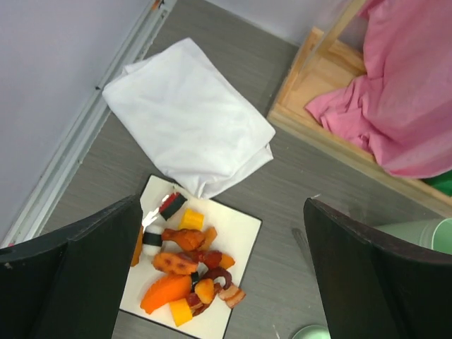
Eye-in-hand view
Right or left: which way to slide the gripper toward the plate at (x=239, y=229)?
right
Please report the distance between the lens and the plate.
about 0.486 meters
Where does the folded white cloth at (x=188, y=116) sit, left or right, with respect to the gripper?
left
Along the gripper's pointing direction, would the folded white cloth lie beyond a 0.63 meters advance? Answer yes or no.
no
How much do the fingers need to go left or right to get in line with the food?
left by 0.059 meters
Tell me the distance from the camera to the food.
about 0.417 meters
